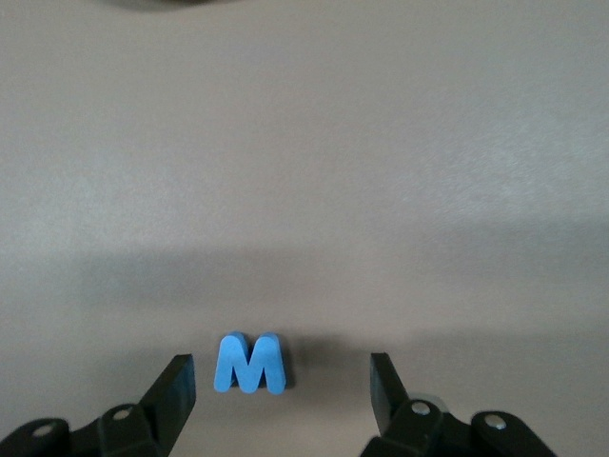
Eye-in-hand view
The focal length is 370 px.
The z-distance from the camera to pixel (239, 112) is 20.6 centimeters.
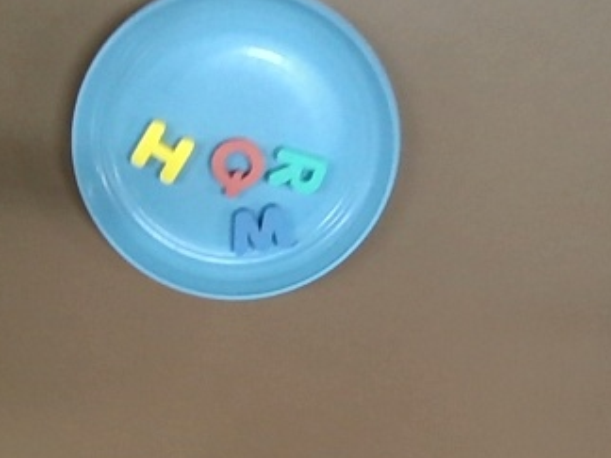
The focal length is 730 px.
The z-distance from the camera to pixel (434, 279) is 52.3 centimeters.
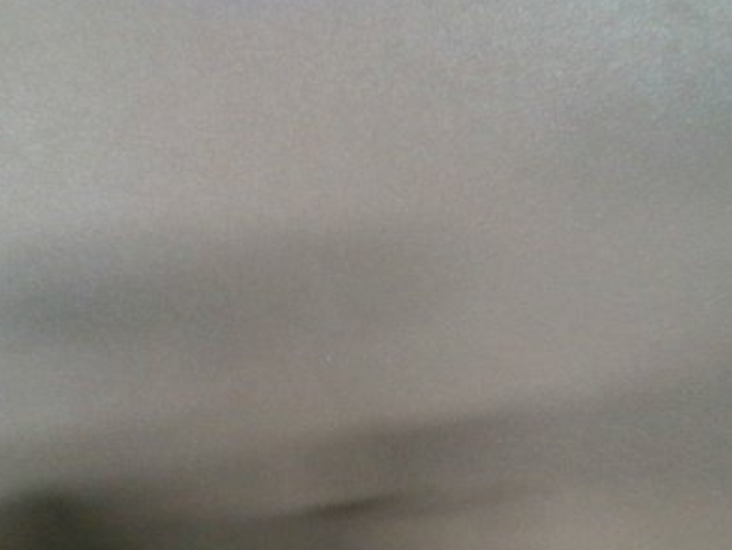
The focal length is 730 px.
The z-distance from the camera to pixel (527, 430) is 20.8 centimeters.
